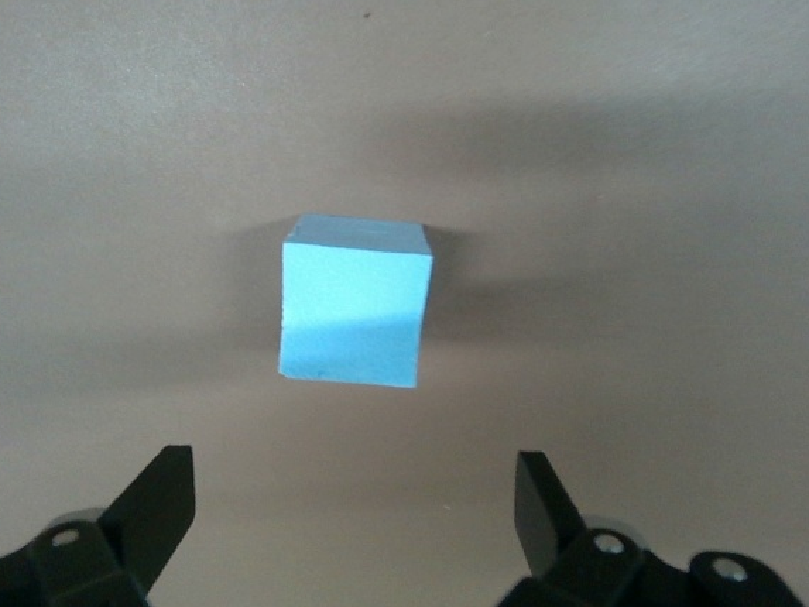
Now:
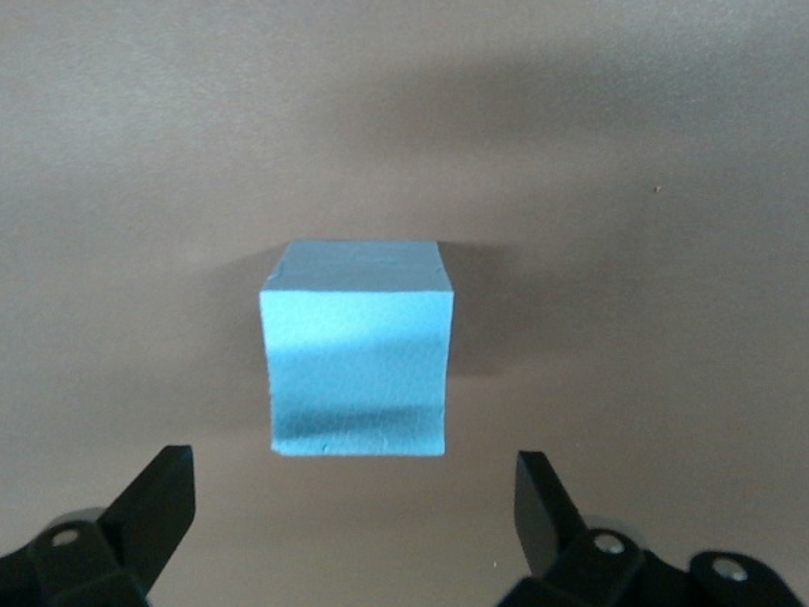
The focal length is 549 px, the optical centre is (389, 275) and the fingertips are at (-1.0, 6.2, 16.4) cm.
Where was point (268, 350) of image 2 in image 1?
[285, 290]
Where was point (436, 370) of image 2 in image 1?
[414, 317]
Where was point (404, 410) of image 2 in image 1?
[386, 348]
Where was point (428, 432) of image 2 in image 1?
[404, 367]
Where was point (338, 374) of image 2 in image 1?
[336, 314]
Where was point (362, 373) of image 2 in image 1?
[355, 315]
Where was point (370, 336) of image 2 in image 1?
[365, 285]
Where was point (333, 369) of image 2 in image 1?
[334, 309]
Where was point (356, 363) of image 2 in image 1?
[352, 306]
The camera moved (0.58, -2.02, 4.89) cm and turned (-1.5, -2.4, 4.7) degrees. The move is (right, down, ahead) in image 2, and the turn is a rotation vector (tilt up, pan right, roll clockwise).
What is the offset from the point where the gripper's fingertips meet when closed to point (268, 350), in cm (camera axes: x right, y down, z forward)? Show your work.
Same point in image 1: (285, 290)
Lens distortion: small
Corrected for the turn = (285, 290) rotated by (1.5, 2.4, -4.7) degrees = (310, 283)
Shift in y = 283 - 350 = -67 px
Pixels from centre = 283 - 275 = 8 px
Depth = (focal length · move down - pixels from centre · move ahead) / shift = (549 · (-2.02) - 8 · 4.89) / (-67) = (-1108.98 - 39.12) / (-67) = -1148.1 / (-67) = 17.1 cm
Right of the camera = (x - centre x) · depth / focal length = (268 - 389) · 17.1 / 549 = -3.8 cm
Down from the camera = (y - centre y) · depth / focal length = (350 - 275) · 17.1 / 549 = 2.3 cm
Offset = (right, down, depth) - fingertips = (-3.8, 2.3, 17.1) - (-1.0, 6.2, 16.4) = (-2.8, -3.9, 0.7) cm
Between the fingers? no
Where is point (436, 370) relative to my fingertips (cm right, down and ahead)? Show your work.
Same point in image 1: (414, 317)
Lens distortion: small
Corrected for the turn = (414, 317) rotated by (1.5, 2.4, -4.7) degrees = (440, 300)
Shift in y = 300 - 370 = -70 px
Pixels from centre = 300 - 275 = 25 px
Depth = (focal length · move down - pixels from centre · move ahead) / shift = (549 · (-2.02) - 25 · 4.89) / (-70) = (-1108.98 - 122.25) / (-70) = -1231.23 / (-70) = 17.6 cm
Right of the camera = (x - centre x) · depth / focal length = (436 - 389) · 17.6 / 549 = 1.5 cm
Down from the camera = (y - centre y) · depth / focal length = (370 - 275) · 17.6 / 549 = 3.0 cm
Offset = (right, down, depth) - fingertips = (1.5, 3.0, 17.6) - (-1.0, 6.2, 16.4) = (2.5, -3.2, 1.2) cm
Between the fingers? no
